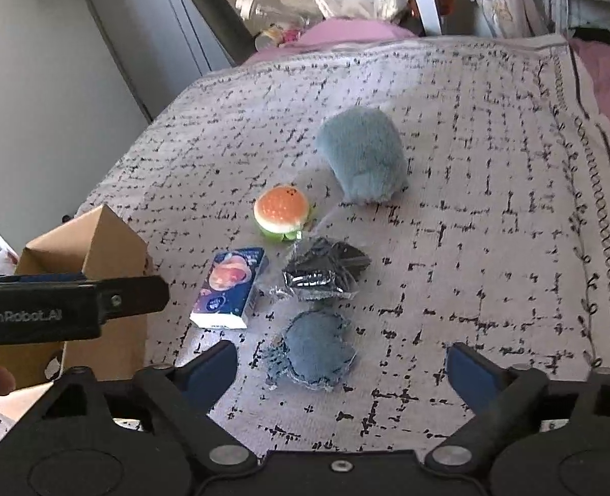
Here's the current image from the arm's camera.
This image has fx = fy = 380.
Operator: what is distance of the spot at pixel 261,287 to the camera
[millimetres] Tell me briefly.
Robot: Estimated at 328 millimeters.
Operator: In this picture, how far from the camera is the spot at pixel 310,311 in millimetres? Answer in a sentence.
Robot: The camera is 283 millimeters from the spot at pixel 310,311.
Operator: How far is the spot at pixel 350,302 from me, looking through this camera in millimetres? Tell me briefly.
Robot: Roughly 288 millimeters.
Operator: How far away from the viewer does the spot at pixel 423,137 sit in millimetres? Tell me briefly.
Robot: Estimated at 388 millimeters.
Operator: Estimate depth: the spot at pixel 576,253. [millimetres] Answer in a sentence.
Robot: I'd say 247 millimeters.
